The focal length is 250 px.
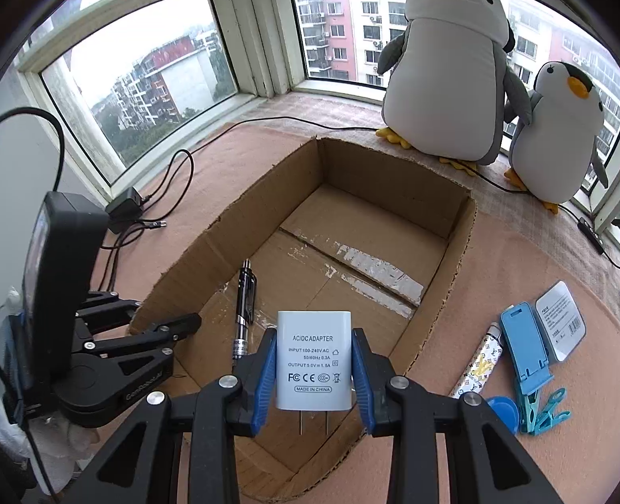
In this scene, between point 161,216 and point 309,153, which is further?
point 161,216

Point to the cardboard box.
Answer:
[452, 251]

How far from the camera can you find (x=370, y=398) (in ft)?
0.227

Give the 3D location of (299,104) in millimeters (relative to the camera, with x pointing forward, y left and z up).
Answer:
(446, 23, 306)

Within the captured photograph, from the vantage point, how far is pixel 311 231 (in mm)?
240

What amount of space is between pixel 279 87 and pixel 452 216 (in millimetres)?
488

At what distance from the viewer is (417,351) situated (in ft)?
0.372

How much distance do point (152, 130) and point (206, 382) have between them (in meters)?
0.469

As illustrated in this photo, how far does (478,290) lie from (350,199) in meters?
0.160

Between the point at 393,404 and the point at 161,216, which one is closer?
the point at 393,404

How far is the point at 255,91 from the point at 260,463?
64.0 cm

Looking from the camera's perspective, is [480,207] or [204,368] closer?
[204,368]

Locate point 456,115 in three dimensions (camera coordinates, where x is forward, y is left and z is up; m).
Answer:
(0.228, -0.176, 0.171)

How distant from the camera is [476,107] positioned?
0.678 feet

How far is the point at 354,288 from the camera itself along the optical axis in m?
0.204

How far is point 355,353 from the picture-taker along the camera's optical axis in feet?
0.324

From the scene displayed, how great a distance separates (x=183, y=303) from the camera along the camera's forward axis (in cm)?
19.1

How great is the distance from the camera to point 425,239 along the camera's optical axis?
8.62 inches
